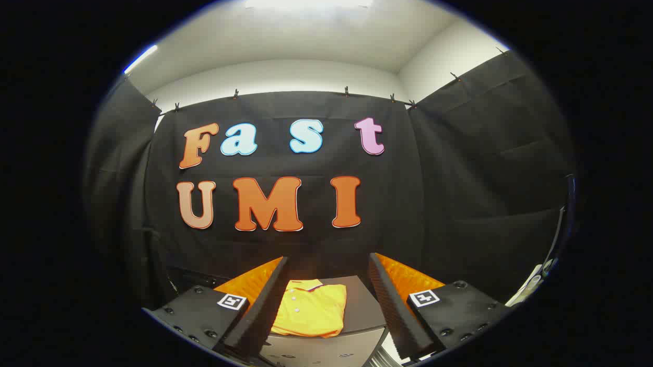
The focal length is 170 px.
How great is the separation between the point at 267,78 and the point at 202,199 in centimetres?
151.8

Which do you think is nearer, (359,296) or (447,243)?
(359,296)

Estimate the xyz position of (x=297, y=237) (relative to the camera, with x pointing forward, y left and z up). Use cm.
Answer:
(87.7, 15.8, -33.3)

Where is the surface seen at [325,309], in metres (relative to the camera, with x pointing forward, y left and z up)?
(0.292, 0.005, -0.333)

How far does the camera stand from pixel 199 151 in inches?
34.54

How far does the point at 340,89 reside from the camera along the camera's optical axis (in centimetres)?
124.2

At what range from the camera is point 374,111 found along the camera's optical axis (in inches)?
44.60

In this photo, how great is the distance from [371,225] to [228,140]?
106.4 cm

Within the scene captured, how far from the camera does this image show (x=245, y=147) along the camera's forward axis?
3.049ft

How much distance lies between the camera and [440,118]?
2.940ft

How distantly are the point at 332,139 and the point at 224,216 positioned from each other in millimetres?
825

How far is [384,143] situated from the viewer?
106.5 cm

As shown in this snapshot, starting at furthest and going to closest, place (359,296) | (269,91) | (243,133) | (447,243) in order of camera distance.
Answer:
(269,91)
(243,133)
(447,243)
(359,296)

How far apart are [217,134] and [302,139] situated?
1.938 ft

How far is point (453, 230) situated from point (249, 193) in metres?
1.185

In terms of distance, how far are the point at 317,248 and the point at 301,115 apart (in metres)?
0.942

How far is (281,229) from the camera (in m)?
0.866

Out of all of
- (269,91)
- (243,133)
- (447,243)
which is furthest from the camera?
(269,91)

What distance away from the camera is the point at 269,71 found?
1.431 metres

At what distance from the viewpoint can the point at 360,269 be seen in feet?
2.926

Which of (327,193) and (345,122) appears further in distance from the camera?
(345,122)

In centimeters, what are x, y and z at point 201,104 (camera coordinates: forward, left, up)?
(96.1, 100.9, 74.3)
